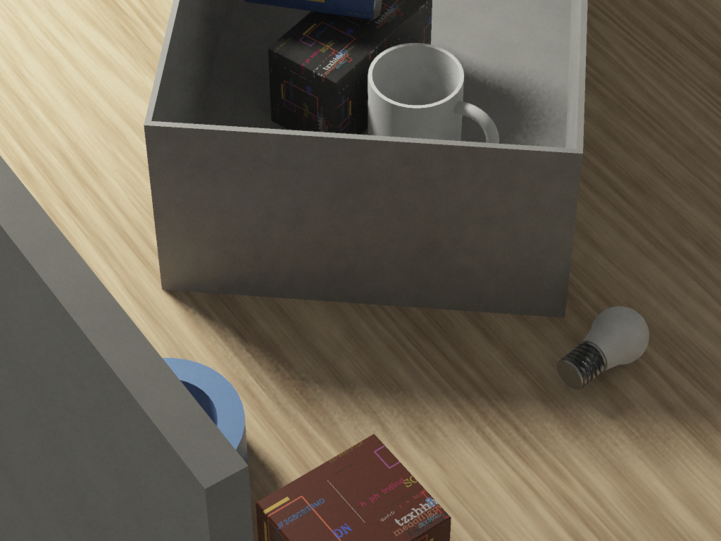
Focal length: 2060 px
which is deeper point (392, 468) or the box @ (337, 65)
Use a full sentence. Depth comparison of point (392, 468) and the box @ (337, 65): the farther is the box @ (337, 65).
What's the depth to the mug @ (417, 86)? Roughly is fine. Use a full sentence. The estimated depth of the mug @ (417, 86) from the camera is 5 feet.
Estimate the real-world distance between point (704, 387) and the mug @ (417, 86). Roughly is fine. Use a full sentence. Point (704, 387) and the mug @ (417, 86) are 1 foot apart.
